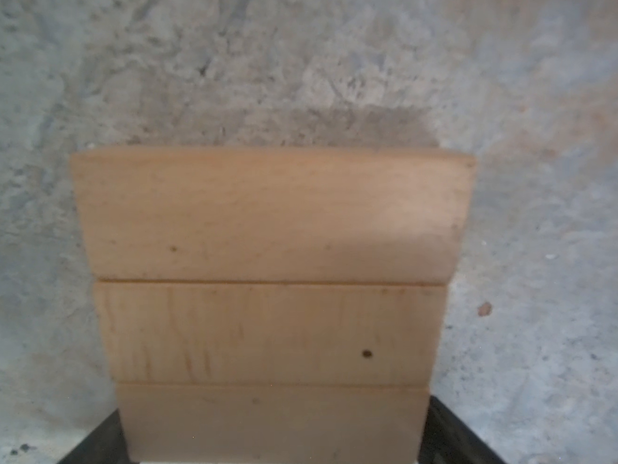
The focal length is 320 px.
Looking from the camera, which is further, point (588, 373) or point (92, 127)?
point (588, 373)

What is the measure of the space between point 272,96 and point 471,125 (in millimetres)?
44

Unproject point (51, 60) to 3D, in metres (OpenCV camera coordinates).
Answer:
(-0.054, -0.034, 0.060)

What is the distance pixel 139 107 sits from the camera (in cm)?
6.5

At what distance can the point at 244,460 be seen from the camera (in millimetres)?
79

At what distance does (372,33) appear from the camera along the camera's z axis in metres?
0.065

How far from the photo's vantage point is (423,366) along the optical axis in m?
0.074

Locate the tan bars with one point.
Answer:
[267,267]

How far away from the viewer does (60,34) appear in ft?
0.193

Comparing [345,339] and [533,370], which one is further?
[533,370]

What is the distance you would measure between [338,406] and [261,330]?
2.6 cm

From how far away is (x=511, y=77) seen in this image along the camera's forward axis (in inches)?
2.79

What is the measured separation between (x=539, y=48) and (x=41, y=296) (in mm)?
128

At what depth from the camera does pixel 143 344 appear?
0.217ft

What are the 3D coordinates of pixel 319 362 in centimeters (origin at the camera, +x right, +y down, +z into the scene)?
(0.2, 2.8, 7.1)

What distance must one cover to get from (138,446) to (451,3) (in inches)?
4.61

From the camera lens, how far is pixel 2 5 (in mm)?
56
